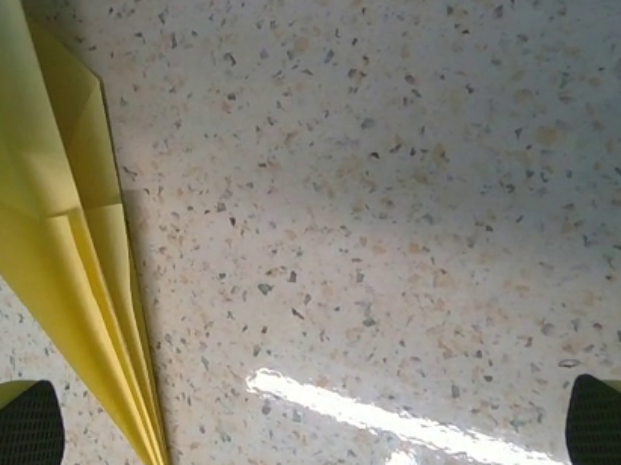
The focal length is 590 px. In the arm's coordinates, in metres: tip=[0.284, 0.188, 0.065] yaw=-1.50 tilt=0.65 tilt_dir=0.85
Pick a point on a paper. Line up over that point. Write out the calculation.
Paper: at (0, 133)
Going straight down, the gripper lands at: (427, 329)
Offset right in the picture ≈ -0.149 m
Offset up in the picture ≈ 0.055 m
Picture right, in the arm's axes = (cos(yaw), sin(yaw)) = (cos(-1.50), sin(-1.50)) = (0.071, -0.997)
Picture up, in the arm's axes = (-sin(yaw), cos(yaw)) = (0.997, 0.071)
Move = offset right × picture right + offset up × picture up = -0.149 × (0.071, -0.997) + 0.055 × (0.997, 0.071) = (0.044, 0.152) m
Goal = tip + move = (0.284, 0.188) + (0.044, 0.152) = (0.328, 0.340) m
Length of the move = √(0.044² + 0.152²) = 0.158 m
Lined up before moving (within 0.02 m)? 0.158 ≥ 0.02, so no
